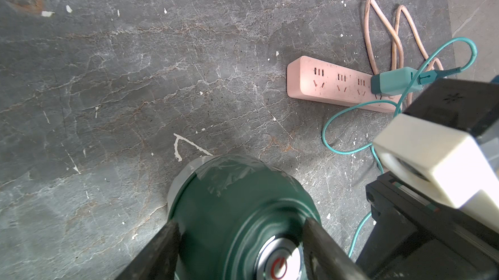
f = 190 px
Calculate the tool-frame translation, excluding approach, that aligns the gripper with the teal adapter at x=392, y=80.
0.204 meters right and 0.023 meters up

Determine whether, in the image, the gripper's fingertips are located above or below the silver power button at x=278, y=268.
above

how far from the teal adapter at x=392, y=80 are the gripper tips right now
about 0.279 meters

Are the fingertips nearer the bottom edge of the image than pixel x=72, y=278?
no

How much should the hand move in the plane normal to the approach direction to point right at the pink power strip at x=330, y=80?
0.115 meters right and 0.027 meters up

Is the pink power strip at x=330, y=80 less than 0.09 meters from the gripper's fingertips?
no

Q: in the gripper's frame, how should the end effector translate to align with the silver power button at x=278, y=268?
0.017 meters right and 0.006 meters down

